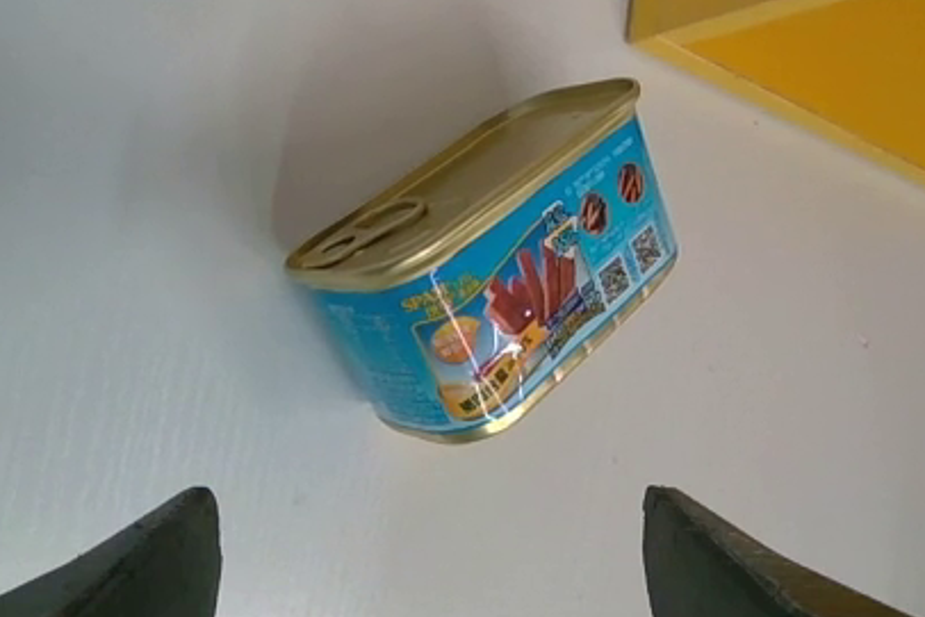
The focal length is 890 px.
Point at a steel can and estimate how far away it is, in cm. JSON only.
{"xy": [477, 276], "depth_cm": 19.8}
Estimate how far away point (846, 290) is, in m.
0.394
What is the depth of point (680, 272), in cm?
32.2
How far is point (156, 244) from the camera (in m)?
0.206
